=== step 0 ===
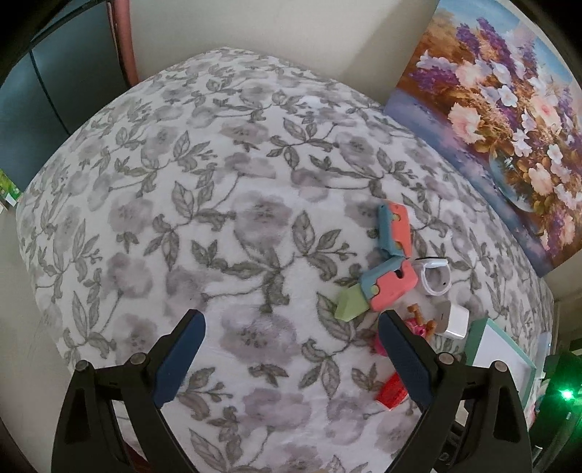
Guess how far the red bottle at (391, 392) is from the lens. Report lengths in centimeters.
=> 18 cm
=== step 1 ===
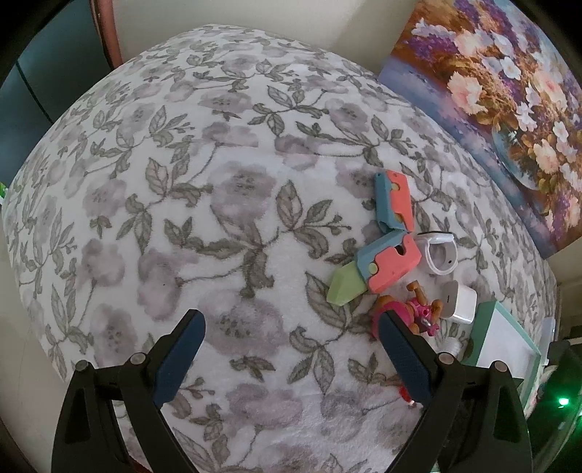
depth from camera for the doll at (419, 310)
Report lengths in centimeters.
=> 17 cm
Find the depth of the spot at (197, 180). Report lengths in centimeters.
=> 20 cm
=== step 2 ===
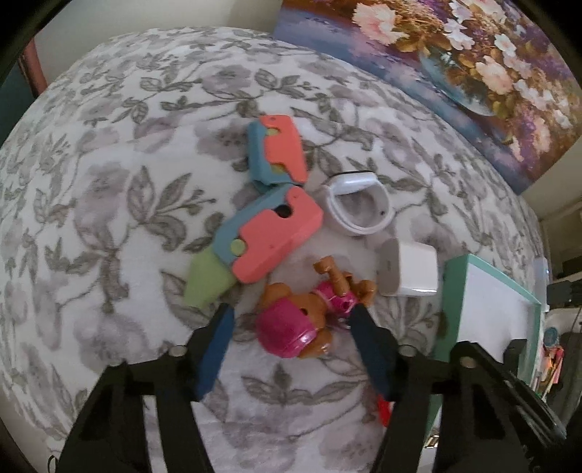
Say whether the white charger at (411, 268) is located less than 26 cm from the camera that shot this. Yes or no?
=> Yes
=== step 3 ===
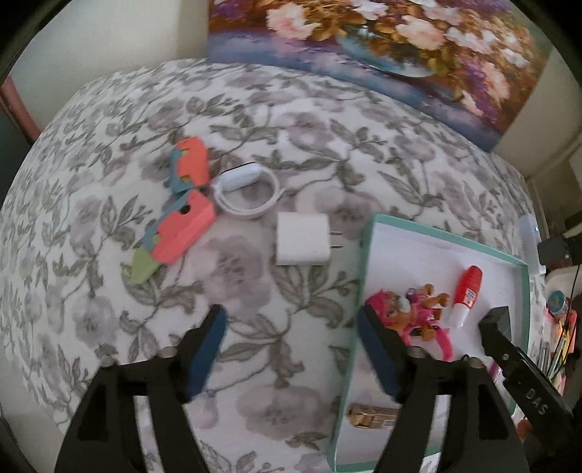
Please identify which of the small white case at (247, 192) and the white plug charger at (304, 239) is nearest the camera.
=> The white plug charger
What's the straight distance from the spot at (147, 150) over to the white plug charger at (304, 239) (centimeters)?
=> 22 cm
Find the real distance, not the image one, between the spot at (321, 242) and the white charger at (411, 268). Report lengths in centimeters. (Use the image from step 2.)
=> 7 cm
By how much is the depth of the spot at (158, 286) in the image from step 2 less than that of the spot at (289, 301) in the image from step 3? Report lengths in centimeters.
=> 5 cm
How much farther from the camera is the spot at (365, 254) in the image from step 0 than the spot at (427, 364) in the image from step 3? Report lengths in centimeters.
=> 18 cm
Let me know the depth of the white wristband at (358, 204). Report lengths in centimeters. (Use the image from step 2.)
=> 18 cm
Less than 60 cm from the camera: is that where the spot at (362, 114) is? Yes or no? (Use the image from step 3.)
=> Yes
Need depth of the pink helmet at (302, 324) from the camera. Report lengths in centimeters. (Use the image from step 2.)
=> 11 cm
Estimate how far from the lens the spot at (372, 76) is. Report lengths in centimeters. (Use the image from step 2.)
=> 26 cm
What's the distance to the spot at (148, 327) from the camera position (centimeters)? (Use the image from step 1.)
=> 16 cm
